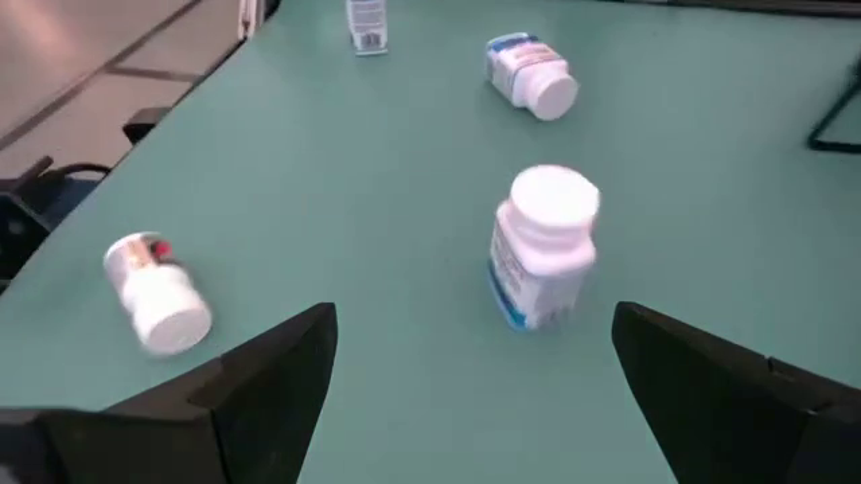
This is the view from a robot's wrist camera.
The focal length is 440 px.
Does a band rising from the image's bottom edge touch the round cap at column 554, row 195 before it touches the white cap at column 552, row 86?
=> Yes
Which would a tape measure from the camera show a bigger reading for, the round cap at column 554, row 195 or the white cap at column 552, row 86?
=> The white cap
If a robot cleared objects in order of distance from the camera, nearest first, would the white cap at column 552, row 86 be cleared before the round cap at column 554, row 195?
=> No
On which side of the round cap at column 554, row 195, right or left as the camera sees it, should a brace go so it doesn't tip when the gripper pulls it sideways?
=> Left
